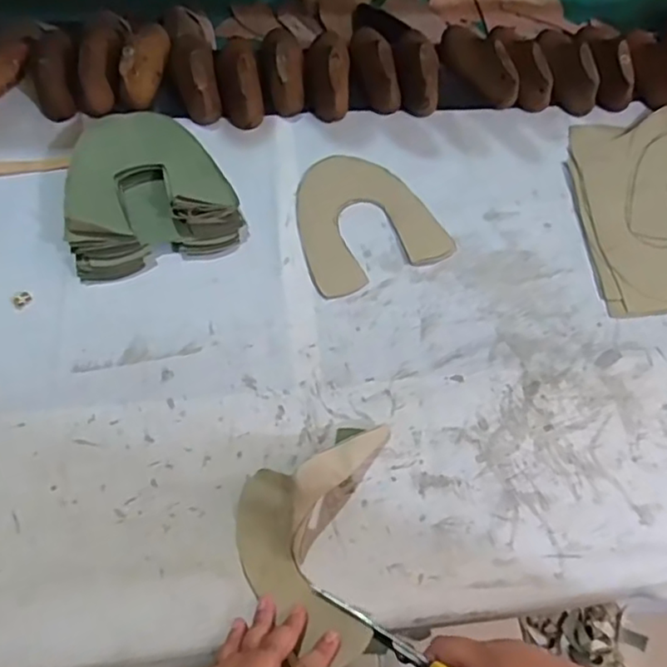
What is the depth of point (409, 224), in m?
0.68
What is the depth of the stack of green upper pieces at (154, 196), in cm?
65.3
